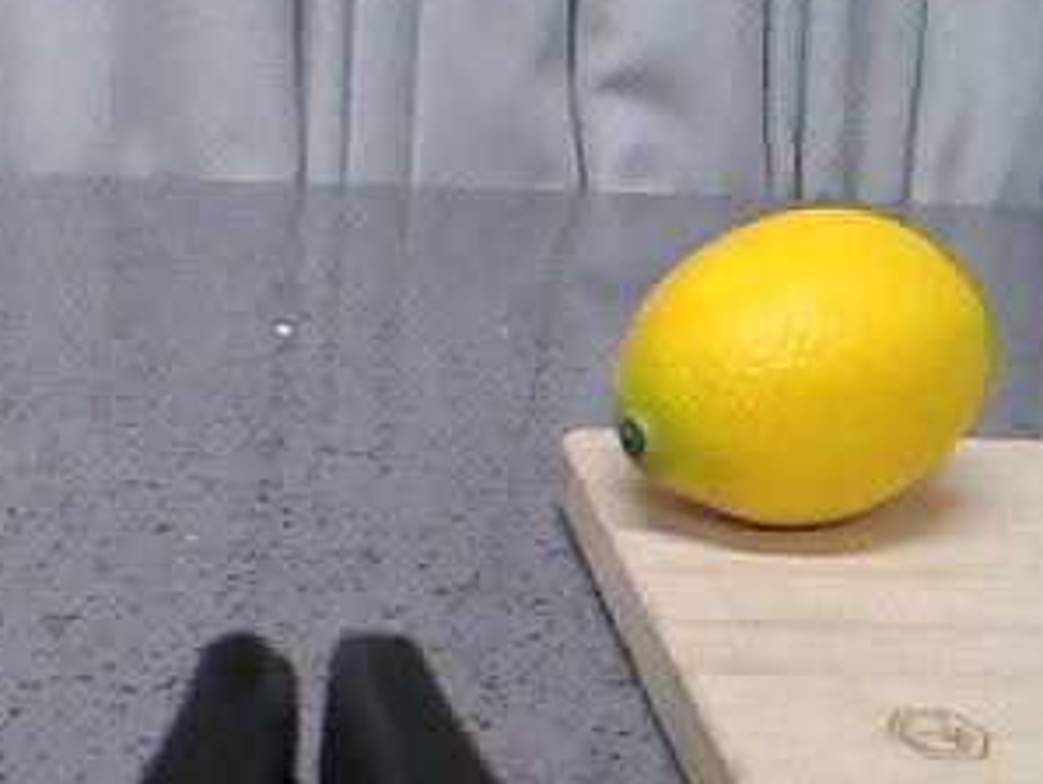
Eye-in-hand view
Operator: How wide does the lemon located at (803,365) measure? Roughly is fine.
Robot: approx. 0.08 meters
